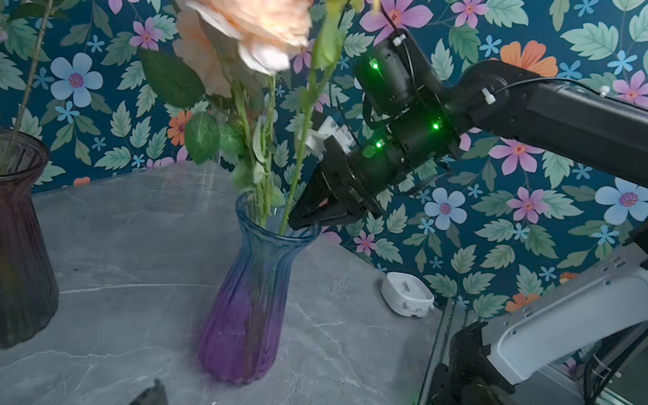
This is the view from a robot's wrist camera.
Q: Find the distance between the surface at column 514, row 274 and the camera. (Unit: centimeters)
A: ~72.7 centimeters
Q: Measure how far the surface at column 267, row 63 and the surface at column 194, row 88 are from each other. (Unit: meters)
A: ~0.093 meters
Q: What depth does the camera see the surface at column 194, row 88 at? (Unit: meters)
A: ~0.282 meters
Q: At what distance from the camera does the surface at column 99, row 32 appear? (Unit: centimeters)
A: ~60.6 centimeters
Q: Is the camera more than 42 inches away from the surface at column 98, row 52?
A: no
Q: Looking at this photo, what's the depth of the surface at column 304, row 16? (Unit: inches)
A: ~9.1 inches
